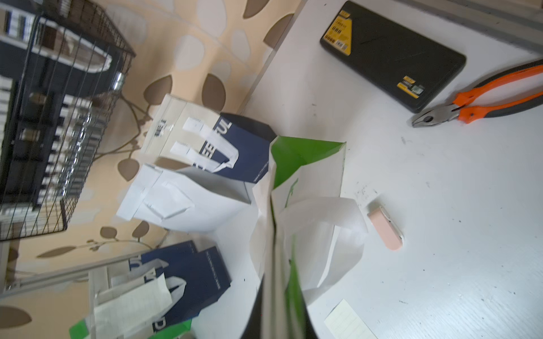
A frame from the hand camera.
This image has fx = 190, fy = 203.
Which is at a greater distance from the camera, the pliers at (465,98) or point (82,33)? the pliers at (465,98)
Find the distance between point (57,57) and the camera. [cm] roughly 23.1 centimeters
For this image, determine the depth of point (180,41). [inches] roughly 16.7 inches
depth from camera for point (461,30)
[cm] roughly 29.6 centimeters
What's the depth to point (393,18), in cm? roughly 35.3 centimeters
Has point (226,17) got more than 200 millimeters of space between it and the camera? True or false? true
